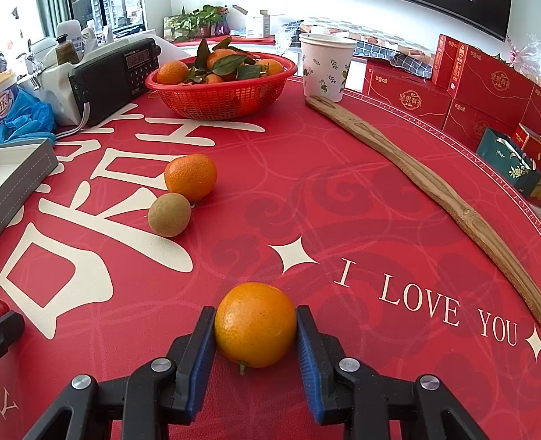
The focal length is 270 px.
<question>So how far away from us is pixel (132, 360) in this picture (millimetres)?</question>
<answer>105</answer>
<question>Could you check which is nearer to the camera, pixel (146, 269) or pixel (382, 89)?</question>
<answer>pixel (146, 269)</answer>
<question>Please compute the straight-line distance between pixel (165, 86) and pixel (132, 360). [millimetres]</question>
<answer>228</answer>
